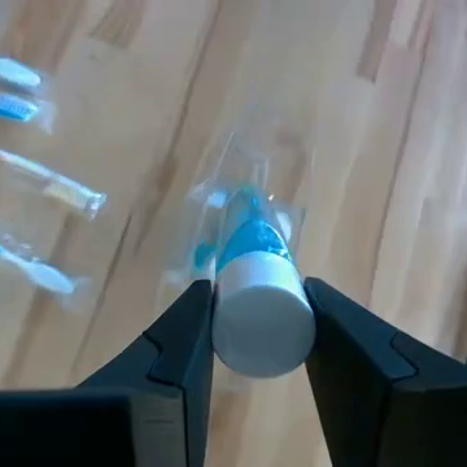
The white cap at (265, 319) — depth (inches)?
It's roughly 3.4 in from the lens.
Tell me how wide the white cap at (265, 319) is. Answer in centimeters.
Something like 2.0 cm.
